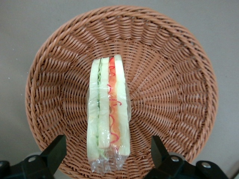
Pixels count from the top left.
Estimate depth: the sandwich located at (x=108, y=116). around 6.7 inches
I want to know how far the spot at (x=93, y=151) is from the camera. around 6.0 inches
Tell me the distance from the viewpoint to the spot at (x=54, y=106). around 10.1 inches
